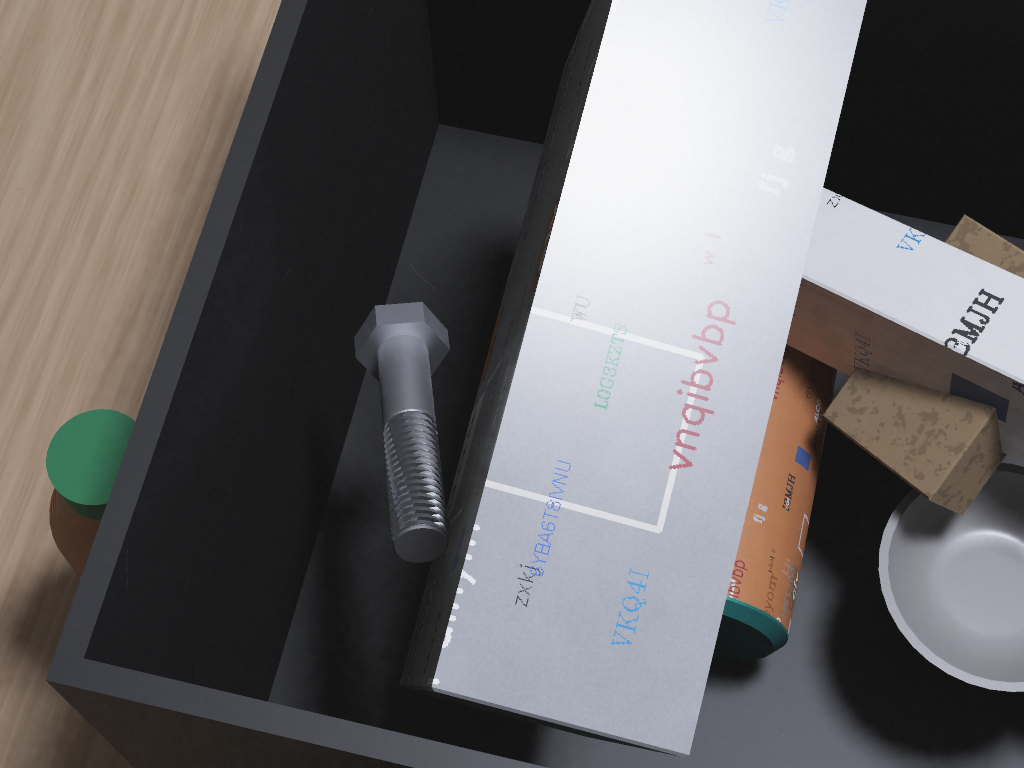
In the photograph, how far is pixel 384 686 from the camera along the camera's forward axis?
637 millimetres

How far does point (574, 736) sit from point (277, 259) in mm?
212

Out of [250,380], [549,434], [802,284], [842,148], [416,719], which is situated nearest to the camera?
[549,434]

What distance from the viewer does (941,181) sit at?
2.231 ft

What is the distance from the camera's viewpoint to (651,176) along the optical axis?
429 mm

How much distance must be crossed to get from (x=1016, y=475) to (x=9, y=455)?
14.33 inches

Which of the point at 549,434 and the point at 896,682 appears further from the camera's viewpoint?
the point at 896,682

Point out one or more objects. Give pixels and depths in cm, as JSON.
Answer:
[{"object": "bolt", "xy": [409, 422], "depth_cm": 51.9}]

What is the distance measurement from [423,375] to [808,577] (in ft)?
0.624

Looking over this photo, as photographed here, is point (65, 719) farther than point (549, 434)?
Yes

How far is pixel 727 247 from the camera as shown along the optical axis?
429 mm

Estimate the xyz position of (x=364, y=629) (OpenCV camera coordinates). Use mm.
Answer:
(-53, 88, 645)

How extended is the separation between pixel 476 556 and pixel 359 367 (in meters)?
0.270

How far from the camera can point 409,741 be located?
41.1 cm

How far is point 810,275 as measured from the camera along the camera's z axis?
0.568 metres

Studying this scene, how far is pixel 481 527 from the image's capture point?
1.350 ft

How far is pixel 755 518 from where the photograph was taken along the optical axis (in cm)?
59.3

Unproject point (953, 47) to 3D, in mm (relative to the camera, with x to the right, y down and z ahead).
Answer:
(148, -113, 604)
